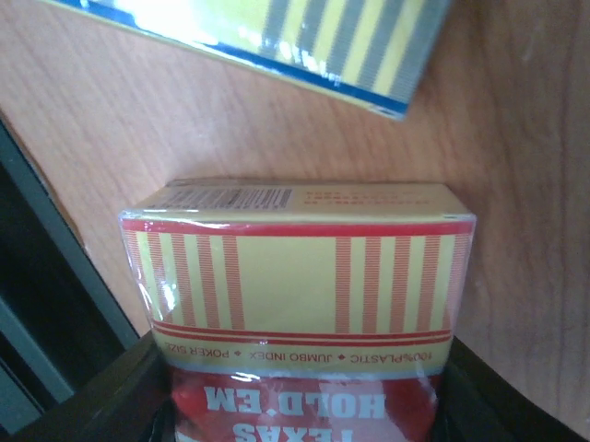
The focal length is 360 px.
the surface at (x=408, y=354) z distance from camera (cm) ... 7
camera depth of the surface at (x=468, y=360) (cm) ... 7
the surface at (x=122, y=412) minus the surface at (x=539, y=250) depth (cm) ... -2
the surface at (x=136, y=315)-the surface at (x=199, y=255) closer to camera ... surface at (x=199, y=255)
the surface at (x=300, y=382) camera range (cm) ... 7
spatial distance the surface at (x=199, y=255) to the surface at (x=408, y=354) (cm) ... 4
